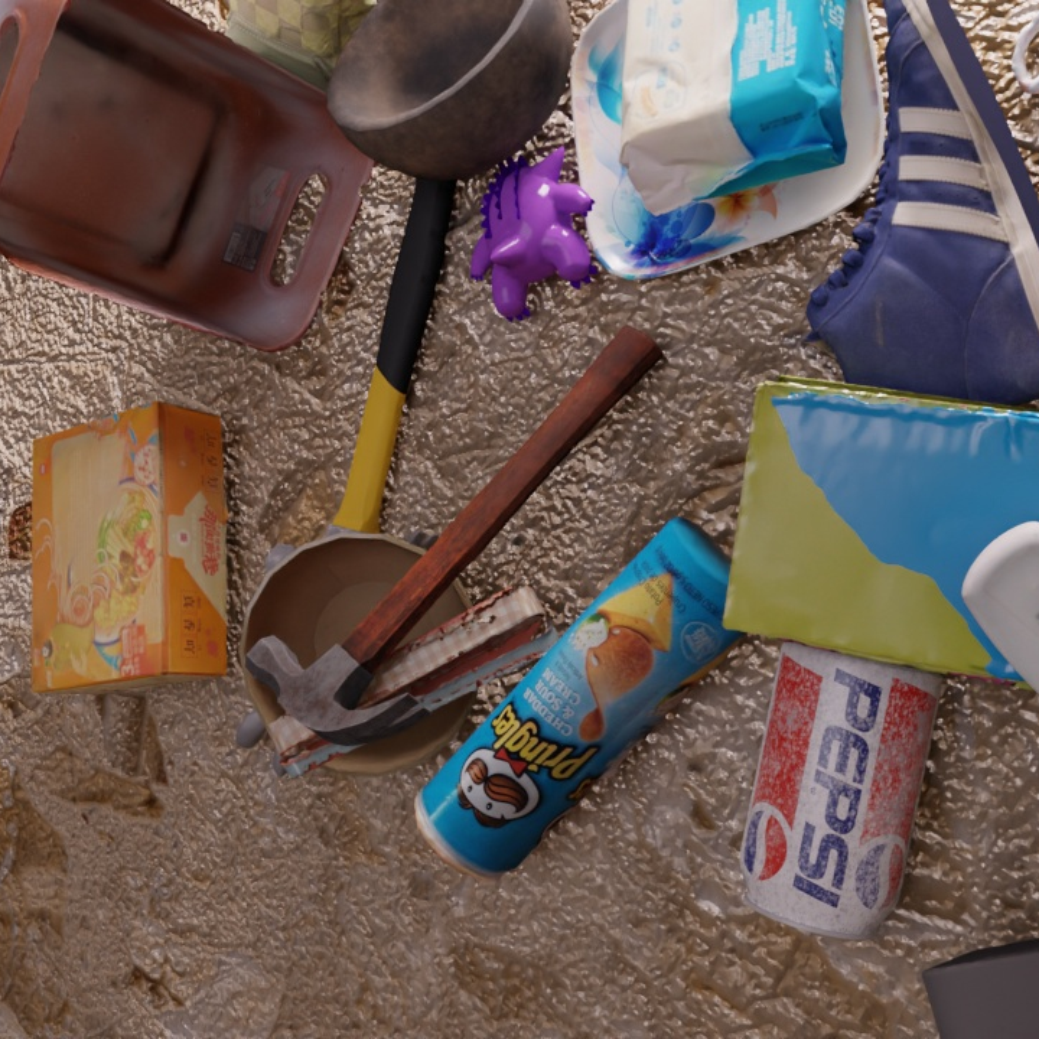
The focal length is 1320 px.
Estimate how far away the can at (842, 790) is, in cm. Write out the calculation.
Edge pixels: (864, 659), (810, 933)
Physical span ~ 13.8 cm
Span in the image = sqrt((864 - 810)**2 + (933 - 659)**2) = 279 px
Depth = focal length * physical span / span in the image = 1320 * 13.8 / 279 = 65.3 cm
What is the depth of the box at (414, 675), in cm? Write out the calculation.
Edge pixels: (273, 761), (546, 608)
Physical span ~ 18.5 cm
Span in the image = sqrt((546 - 273)**2 + (761 - 608)**2) = 313 px
Depth = focal length * physical span / span in the image = 1320 * 18.5 / 313 = 78.0 cm
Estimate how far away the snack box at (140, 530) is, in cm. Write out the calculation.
Edge pixels: (129, 410), (129, 688)
Physical span ~ 20.5 cm
Span in the image = 688 - 410 = 278 px
Depth = focal length * physical span / span in the image = 1320 * 20.5 / 278 = 97.3 cm
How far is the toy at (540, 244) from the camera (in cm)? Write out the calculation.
Edge pixels: (522, 156), (522, 319)
Physical span ~ 10.1 cm
Span in the image = 319 - 156 = 163 px
Depth = focal length * physical span / span in the image = 1320 * 10.1 / 163 = 81.8 cm
